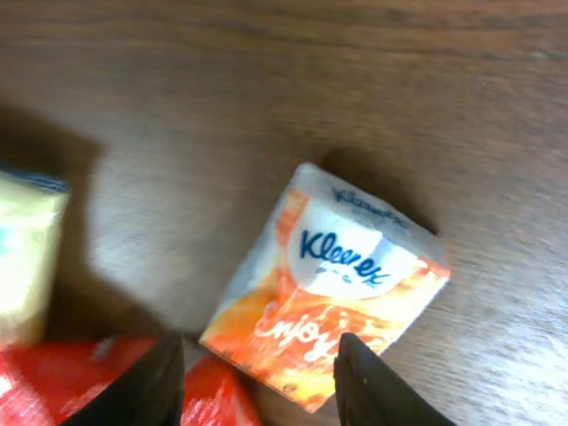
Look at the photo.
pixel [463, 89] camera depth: 11.6 centimetres.
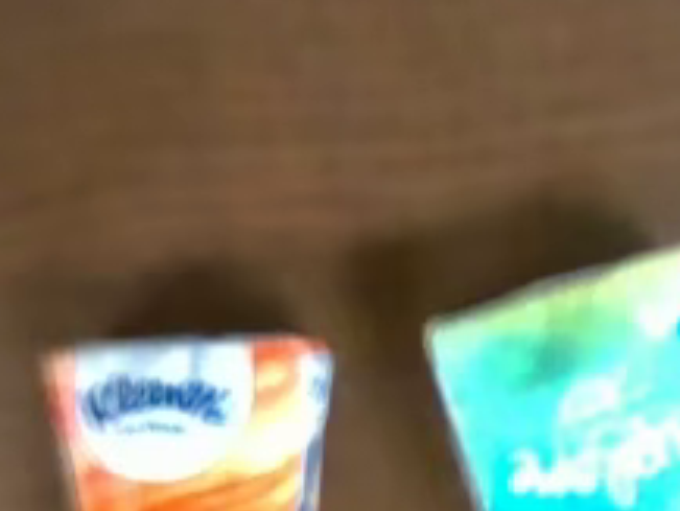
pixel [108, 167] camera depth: 22.0 centimetres.
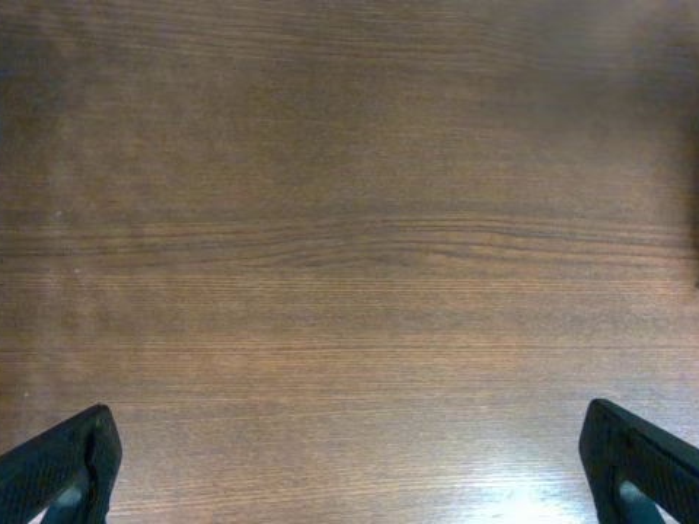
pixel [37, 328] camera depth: 33.4 centimetres.
